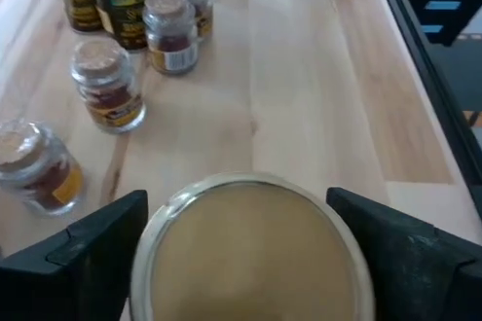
[request] If a visual-servo error is the tan-lidded seasoning jar at pixel x=101, y=69's pixel position minus the lid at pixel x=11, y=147's, does the x part of that error point right or left?
[reply] Right
[request] If a banner gradually covered the image from the top down, which of the tan-lidded seasoning jar at pixel x=101, y=69 or the lid would be hidden first?
[reply] The tan-lidded seasoning jar
[request] If this photo were cropped to just its left half, would most of the tan-lidded seasoning jar at pixel x=101, y=69 survive the crop?
[reply] Yes
[request] Treated as a south-up map, would the tan-lidded seasoning jar at pixel x=101, y=69 lie to the south of the lid?
[reply] Yes
[request] If you had to nudge the lid into the gripper's reach, which direction, right or left, in the camera frame would you nudge it?
[reply] Right
